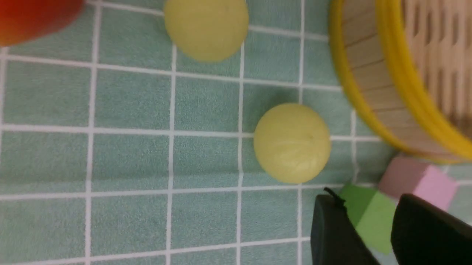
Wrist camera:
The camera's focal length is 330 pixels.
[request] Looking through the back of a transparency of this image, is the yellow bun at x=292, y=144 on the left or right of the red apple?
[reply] left
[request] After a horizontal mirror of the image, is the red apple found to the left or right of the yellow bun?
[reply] right
